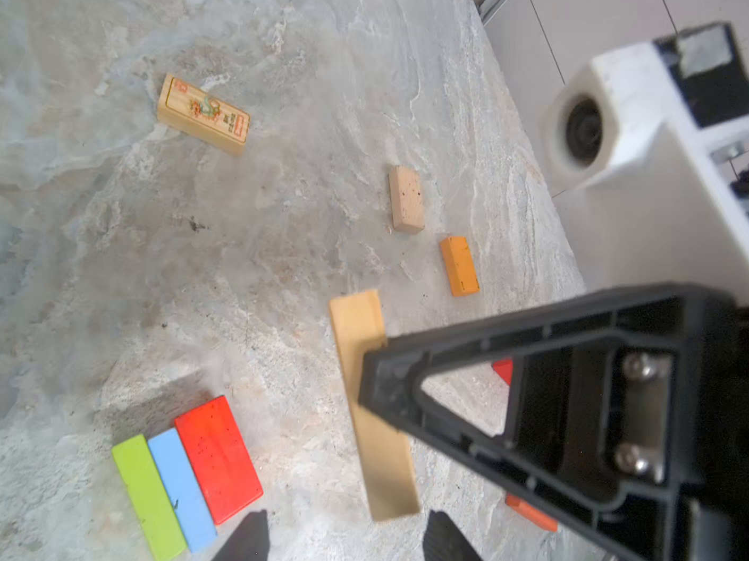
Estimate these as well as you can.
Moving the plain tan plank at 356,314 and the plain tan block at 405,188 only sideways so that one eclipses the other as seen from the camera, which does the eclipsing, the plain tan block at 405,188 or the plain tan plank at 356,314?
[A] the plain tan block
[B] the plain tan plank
[B]

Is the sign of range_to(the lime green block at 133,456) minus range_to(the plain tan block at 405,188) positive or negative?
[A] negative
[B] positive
[A]

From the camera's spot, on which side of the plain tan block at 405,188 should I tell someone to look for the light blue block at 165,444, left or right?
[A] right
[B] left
[B]

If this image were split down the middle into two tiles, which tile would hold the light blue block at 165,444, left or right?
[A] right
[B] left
[B]

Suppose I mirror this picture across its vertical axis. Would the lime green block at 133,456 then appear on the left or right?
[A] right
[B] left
[A]

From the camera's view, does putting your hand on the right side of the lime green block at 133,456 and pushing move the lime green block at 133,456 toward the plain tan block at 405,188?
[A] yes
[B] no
[B]

